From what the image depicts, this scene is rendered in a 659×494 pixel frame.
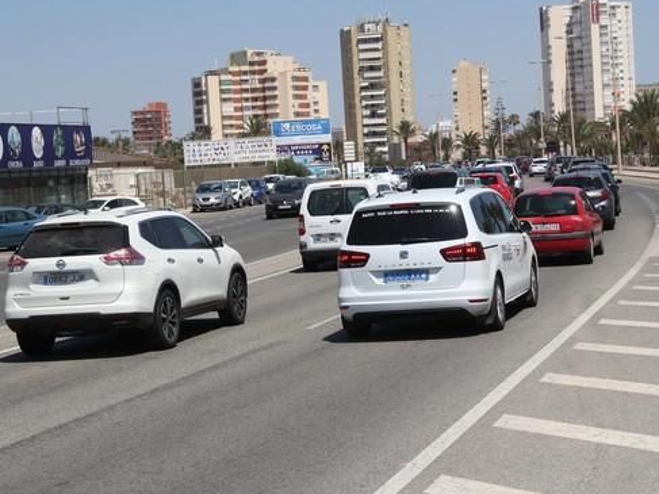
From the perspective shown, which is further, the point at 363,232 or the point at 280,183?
the point at 280,183

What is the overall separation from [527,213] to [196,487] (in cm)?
1647

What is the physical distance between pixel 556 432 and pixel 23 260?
7.69 m

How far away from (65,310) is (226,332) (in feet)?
8.97

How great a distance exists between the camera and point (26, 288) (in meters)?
13.7

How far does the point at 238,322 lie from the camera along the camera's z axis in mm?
16422

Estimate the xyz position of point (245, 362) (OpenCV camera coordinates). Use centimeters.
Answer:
(-90, 123, 1270)

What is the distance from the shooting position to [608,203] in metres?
32.7

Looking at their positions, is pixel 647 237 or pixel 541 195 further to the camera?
pixel 647 237

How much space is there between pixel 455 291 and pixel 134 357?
3790mm

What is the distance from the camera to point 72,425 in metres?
9.65

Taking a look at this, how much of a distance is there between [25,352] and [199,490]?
26.2 ft

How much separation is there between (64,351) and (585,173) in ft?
75.4

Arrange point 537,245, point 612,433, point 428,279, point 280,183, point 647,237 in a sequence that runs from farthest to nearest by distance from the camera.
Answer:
point 280,183 > point 647,237 > point 537,245 > point 428,279 > point 612,433

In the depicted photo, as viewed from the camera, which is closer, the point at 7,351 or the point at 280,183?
the point at 7,351

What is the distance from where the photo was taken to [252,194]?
78246mm

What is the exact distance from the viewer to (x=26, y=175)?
2180 inches

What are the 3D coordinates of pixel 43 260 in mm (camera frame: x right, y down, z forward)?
(-3286, 155, 13735)

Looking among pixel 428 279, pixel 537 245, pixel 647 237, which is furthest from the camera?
pixel 647 237

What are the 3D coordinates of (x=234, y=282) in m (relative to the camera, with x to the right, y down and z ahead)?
(-1.31, 0.49, 16.40)

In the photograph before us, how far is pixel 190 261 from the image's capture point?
49.1ft

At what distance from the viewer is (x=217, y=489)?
7137 mm

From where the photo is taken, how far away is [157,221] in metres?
14.8
